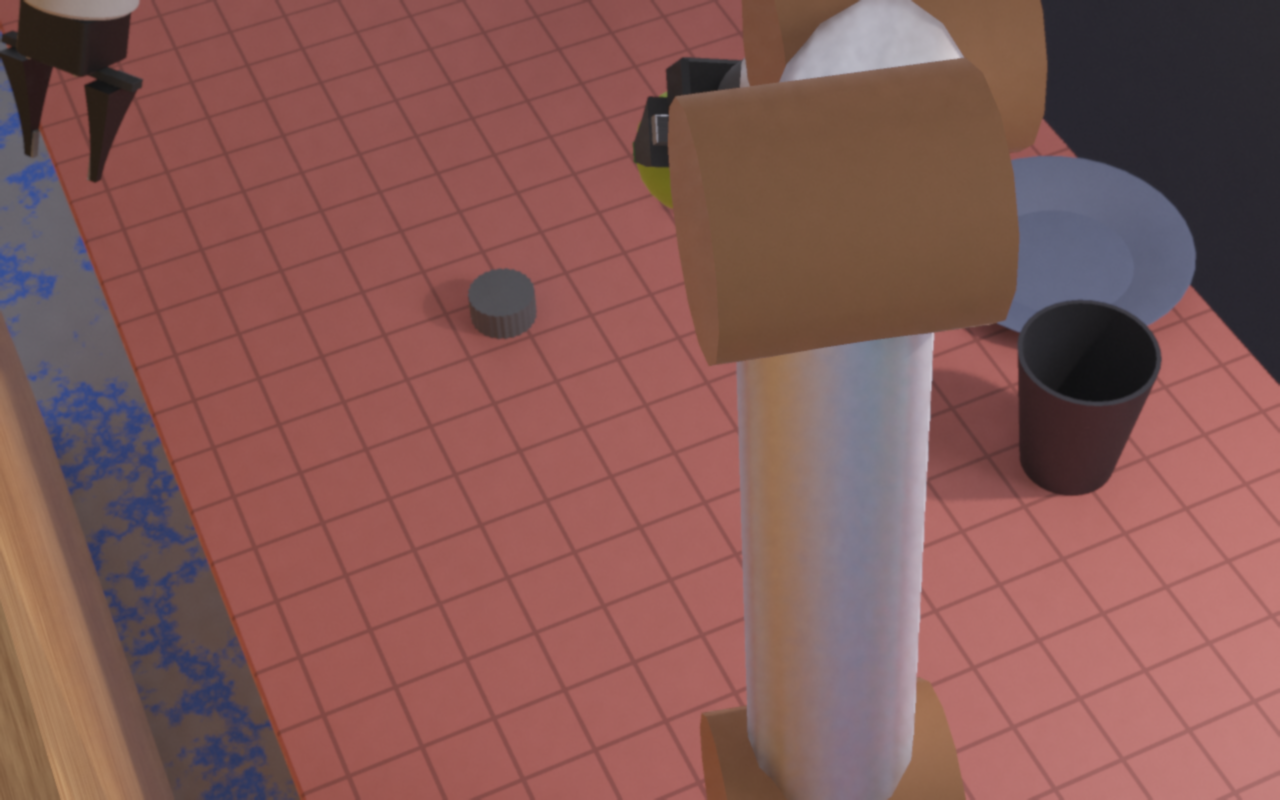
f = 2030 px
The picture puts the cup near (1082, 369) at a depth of 1.28 meters.
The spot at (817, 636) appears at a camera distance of 0.84 meters.
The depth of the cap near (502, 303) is 1.37 meters.
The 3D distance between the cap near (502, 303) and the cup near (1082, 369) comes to 0.39 meters.
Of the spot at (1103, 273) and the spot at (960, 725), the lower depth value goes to the spot at (960, 725).
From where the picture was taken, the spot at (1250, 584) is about 1.23 meters away.
